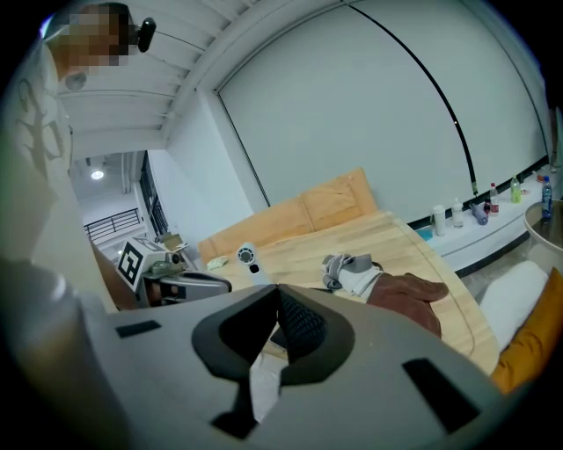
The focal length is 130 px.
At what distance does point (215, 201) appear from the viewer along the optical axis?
134.0 cm

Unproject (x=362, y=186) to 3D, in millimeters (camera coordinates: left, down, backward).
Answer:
(-465, -207, -671)

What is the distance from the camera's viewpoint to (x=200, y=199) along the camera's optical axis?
4.824 ft

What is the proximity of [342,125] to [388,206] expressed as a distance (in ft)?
2.24

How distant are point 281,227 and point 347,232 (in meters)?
0.50

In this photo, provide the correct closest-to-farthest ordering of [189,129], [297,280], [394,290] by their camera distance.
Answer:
[394,290] < [297,280] < [189,129]

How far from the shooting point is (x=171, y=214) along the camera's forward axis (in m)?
2.11

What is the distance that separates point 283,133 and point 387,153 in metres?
0.83

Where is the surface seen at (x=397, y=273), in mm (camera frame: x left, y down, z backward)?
(-262, 114, -232)

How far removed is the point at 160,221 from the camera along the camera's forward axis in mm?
3514

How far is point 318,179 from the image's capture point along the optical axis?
1021 mm

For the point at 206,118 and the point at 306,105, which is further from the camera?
the point at 206,118

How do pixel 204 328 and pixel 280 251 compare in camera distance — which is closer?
pixel 204 328

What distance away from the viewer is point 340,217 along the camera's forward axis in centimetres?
77.0

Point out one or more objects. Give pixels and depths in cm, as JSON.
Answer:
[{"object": "fan", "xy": [247, 257], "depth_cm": 38.3}]

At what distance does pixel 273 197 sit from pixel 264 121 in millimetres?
728

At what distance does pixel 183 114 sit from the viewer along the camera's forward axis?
1210 mm

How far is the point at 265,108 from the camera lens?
3.288 feet
